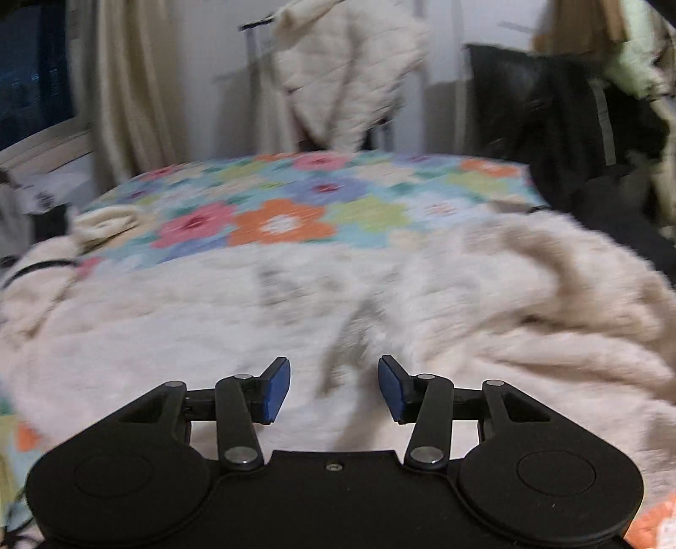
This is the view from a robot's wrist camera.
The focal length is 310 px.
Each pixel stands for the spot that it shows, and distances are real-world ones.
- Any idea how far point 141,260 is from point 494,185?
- The distance is about 680 mm.
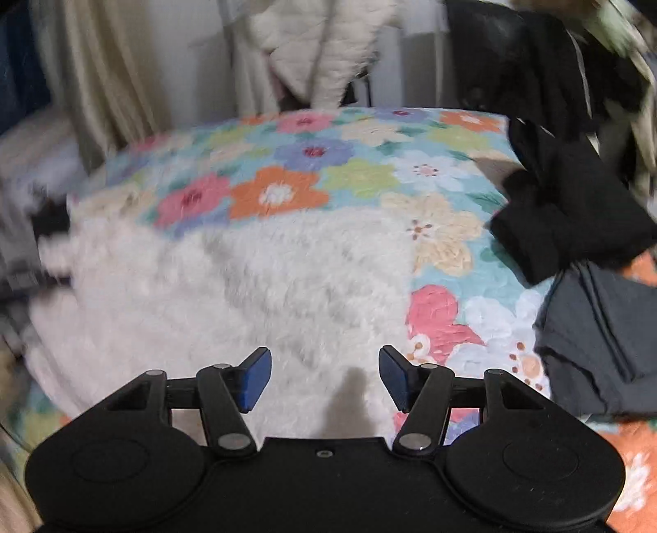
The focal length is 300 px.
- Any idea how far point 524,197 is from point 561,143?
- The distance is about 135 mm.
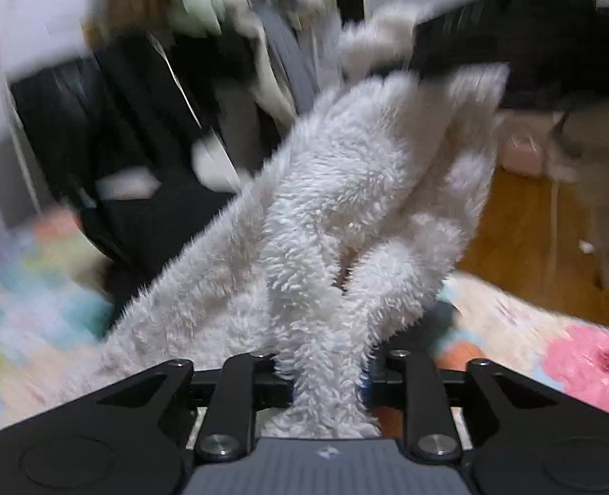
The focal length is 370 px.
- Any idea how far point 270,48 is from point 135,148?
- The distance is about 671 mm.
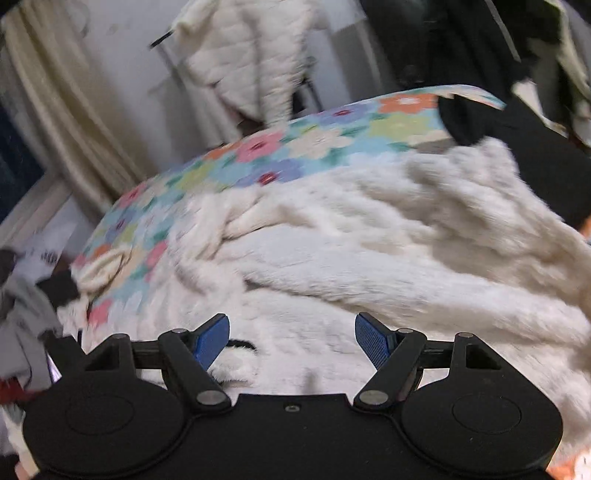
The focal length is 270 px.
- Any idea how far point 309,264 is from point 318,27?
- The distance is about 970 mm.
